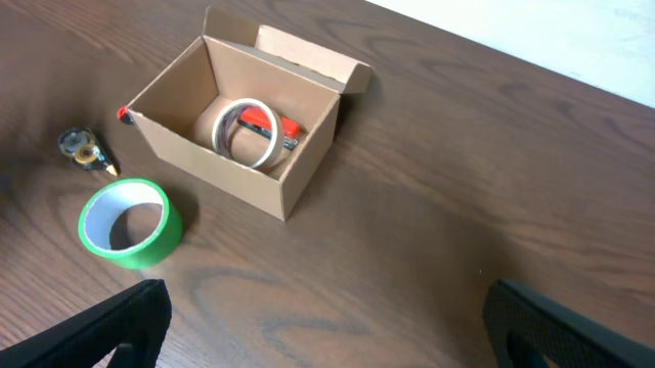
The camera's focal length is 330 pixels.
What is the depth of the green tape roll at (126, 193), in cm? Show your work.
Actual span ≈ 9.8 cm
Edge pixels: (103, 188), (155, 263)
Span in the image = sqrt((155 - 103)^2 + (263 - 188)^2) = 91 px
Depth = focal length * actual span / span in the image = 330 * 9.8 / 91 = 35.5 cm
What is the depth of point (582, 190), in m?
0.455
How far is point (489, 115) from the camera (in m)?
0.509
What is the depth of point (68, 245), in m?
0.373
